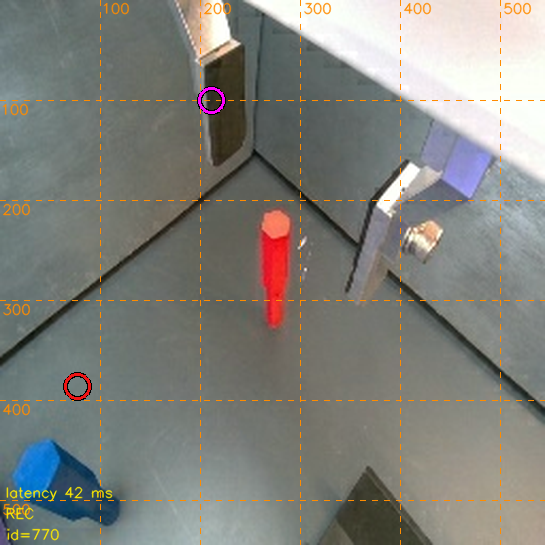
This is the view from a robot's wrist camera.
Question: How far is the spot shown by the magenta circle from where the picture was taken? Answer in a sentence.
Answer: Seen from the camera, the spot shown by the magenta circle lies at a depth of 14.4 cm.

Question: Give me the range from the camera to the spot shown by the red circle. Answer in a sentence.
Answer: By my estimate, the spot shown by the red circle is 29.6 cm from the camera.

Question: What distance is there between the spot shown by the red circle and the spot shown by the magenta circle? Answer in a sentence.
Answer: From the spot shown by the red circle to the spot shown by the magenta circle it is 24.7 cm.

